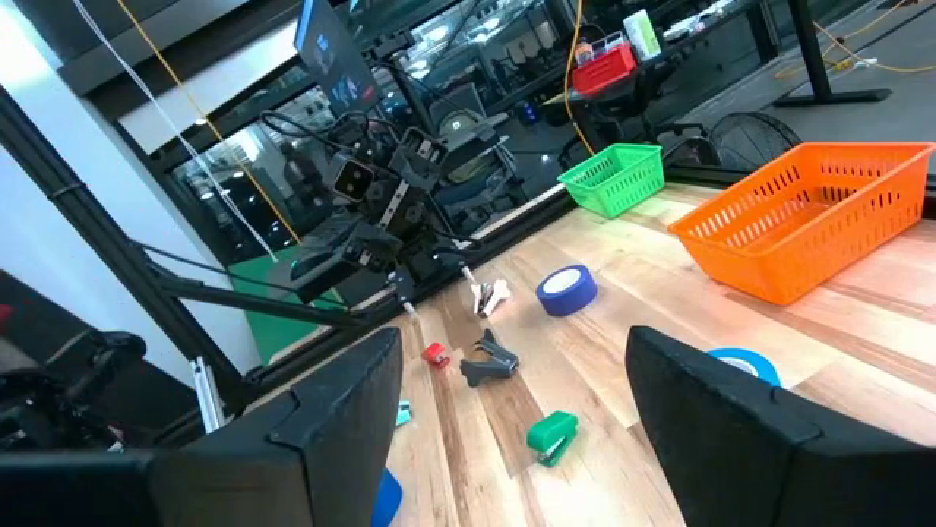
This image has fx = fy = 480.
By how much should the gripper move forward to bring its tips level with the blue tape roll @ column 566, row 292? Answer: About 35.3 centimeters.
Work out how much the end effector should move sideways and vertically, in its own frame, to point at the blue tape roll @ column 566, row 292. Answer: Right: 8.1 centimeters / down: 14.3 centimeters.
